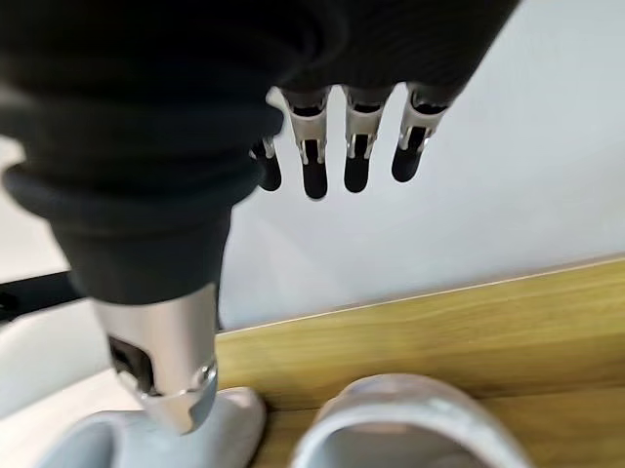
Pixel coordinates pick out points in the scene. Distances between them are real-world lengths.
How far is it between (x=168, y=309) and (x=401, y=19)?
72mm

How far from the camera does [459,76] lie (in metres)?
0.08

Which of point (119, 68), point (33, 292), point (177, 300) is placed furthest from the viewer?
point (33, 292)

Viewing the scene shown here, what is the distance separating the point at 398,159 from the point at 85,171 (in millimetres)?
156

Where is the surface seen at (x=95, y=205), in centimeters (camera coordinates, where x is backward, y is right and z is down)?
(-4.4, -2.9, -0.6)

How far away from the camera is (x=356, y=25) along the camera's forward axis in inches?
2.31

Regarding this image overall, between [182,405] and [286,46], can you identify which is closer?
[286,46]

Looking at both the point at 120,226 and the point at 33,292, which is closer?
the point at 120,226

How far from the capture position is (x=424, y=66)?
7.1 centimetres

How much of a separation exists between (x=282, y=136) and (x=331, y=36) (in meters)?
0.21

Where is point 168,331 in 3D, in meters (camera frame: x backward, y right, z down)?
(-0.063, -0.027, 0.017)

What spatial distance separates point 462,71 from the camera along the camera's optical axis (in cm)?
7.7

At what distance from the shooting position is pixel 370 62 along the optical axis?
0.07 meters

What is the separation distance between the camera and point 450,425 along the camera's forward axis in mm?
154

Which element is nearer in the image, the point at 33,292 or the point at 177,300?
the point at 177,300

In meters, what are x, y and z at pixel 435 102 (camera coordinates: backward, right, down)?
(-0.097, 0.044, -0.047)

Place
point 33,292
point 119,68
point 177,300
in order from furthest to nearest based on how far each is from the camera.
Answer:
point 33,292
point 177,300
point 119,68

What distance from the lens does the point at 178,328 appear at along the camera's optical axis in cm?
6.4

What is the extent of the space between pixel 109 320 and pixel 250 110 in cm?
4.9

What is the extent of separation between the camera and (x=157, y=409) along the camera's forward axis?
0.250 ft

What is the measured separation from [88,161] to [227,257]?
28.4cm

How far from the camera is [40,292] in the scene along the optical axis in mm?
167

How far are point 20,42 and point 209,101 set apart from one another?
0.02 m
